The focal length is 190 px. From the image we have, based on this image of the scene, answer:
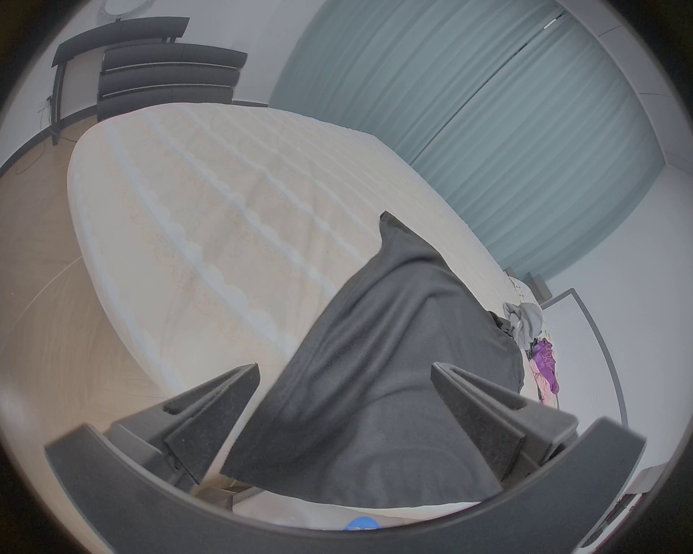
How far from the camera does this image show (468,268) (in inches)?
21.41

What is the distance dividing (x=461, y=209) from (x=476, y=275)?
111.8cm

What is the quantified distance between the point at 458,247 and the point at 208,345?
734 millimetres

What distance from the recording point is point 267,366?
0.128 metres

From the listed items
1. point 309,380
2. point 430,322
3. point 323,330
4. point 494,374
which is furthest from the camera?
point 494,374

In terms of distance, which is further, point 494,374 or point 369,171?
point 369,171

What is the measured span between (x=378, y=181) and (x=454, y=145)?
4.083 ft

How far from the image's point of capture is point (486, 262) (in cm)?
83.5

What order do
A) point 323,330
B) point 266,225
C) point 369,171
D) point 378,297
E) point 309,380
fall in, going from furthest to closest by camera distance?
1. point 369,171
2. point 378,297
3. point 266,225
4. point 323,330
5. point 309,380

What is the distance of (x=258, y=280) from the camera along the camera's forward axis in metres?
0.159

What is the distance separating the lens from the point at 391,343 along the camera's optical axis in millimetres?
199

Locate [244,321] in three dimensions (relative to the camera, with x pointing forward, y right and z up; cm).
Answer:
(13.5, -8.0, -3.5)

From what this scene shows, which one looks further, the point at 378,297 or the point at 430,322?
the point at 430,322

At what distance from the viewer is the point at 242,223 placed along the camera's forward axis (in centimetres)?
17.7

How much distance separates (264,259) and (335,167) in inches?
12.59

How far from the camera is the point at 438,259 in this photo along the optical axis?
1.258ft

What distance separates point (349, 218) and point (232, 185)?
17.7 centimetres

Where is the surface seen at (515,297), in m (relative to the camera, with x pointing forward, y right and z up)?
(0.984, 1.137, -0.137)

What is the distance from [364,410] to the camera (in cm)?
13.8

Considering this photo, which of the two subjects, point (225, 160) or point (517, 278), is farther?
point (517, 278)

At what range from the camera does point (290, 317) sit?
0.519 feet

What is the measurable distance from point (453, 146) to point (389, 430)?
5.645 ft

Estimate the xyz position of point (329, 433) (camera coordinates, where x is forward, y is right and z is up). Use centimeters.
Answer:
(11.5, -1.2, -11.7)
